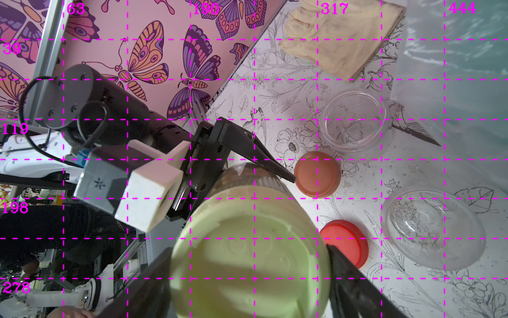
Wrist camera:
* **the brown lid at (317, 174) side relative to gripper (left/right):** Right
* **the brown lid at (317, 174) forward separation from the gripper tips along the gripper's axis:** 221mm
